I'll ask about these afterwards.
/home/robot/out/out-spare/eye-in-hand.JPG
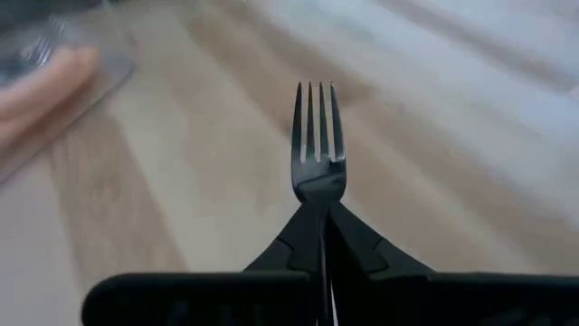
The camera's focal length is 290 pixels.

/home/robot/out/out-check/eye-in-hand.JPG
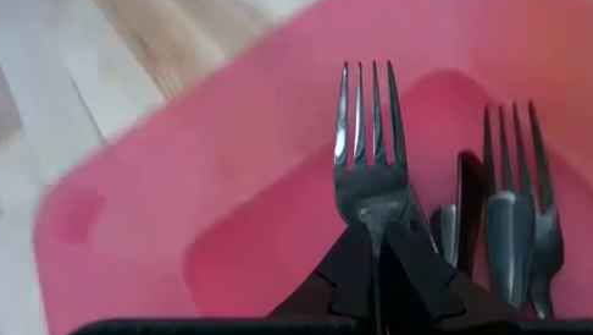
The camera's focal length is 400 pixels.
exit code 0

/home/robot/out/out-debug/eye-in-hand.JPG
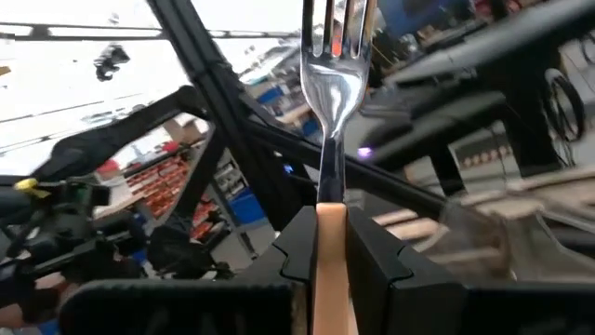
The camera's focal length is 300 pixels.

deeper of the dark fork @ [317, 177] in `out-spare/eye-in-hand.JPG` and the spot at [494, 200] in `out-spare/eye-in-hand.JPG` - the spot at [494, 200] in `out-spare/eye-in-hand.JPG`
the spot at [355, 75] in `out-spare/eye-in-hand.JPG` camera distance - 23 centimetres
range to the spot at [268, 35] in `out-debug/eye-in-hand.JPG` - 377 centimetres
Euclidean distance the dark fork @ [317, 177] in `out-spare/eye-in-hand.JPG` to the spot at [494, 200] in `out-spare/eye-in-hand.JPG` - 10 centimetres
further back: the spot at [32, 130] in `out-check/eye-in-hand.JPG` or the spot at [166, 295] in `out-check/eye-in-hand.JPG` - the spot at [32, 130] in `out-check/eye-in-hand.JPG`
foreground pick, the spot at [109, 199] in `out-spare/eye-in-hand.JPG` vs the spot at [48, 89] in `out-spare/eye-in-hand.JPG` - the spot at [109, 199] in `out-spare/eye-in-hand.JPG`
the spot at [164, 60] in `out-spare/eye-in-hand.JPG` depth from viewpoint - 25 centimetres
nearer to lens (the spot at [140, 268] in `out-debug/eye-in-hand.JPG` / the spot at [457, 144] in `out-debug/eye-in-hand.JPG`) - the spot at [140, 268] in `out-debug/eye-in-hand.JPG`
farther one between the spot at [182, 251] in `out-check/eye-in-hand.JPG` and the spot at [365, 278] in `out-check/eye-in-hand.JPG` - the spot at [182, 251] in `out-check/eye-in-hand.JPG`
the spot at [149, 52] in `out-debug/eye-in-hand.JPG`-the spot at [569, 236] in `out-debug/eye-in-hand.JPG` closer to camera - the spot at [569, 236] in `out-debug/eye-in-hand.JPG`
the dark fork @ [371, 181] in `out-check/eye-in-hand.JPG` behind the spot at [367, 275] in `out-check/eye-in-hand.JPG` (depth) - 5 centimetres
